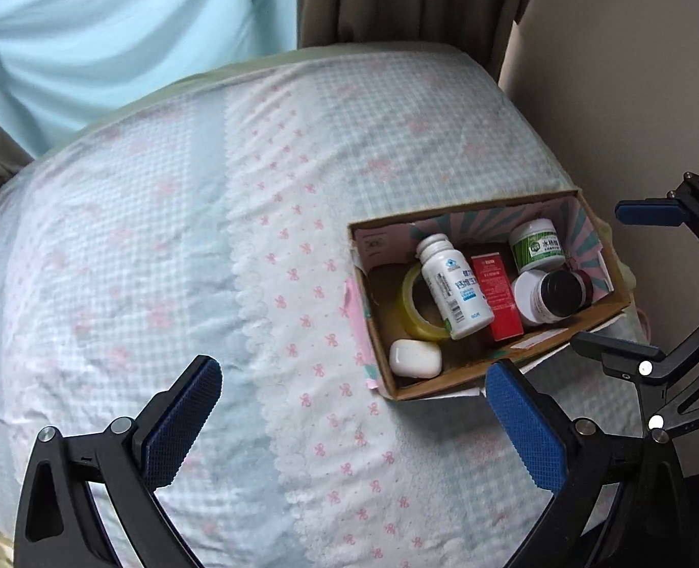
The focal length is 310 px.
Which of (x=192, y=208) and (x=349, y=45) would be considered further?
(x=349, y=45)

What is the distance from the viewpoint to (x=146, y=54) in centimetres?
56.4

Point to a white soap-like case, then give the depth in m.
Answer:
(415, 359), 0.332 m

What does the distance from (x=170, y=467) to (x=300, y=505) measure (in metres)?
0.32

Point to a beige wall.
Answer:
(634, 60)

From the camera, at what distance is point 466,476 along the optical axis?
12.76 inches

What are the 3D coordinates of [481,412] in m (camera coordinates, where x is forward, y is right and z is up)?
(0.355, 0.170, -0.167)

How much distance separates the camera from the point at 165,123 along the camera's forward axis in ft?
1.69

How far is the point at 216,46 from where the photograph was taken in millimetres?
644

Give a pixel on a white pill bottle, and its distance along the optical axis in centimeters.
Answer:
(451,287), 31.6 centimeters

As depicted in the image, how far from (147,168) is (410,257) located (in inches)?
19.75

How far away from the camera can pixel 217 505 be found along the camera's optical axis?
0.30 m

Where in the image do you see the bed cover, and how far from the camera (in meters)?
(150, 243), 0.424 meters

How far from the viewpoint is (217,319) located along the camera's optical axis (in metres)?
0.40

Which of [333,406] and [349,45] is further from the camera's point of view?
[349,45]

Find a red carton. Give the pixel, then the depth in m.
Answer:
(498, 290), 0.359 m

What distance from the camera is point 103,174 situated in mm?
469

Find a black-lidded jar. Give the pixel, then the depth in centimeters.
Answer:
(556, 294), 30.4 centimeters

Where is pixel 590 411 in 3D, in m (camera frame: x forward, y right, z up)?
(0.333, 0.355, -0.192)

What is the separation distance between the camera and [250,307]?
407 millimetres

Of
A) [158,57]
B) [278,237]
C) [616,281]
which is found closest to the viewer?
[616,281]

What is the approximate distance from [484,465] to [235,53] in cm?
110.2

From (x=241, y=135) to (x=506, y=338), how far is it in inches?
21.34
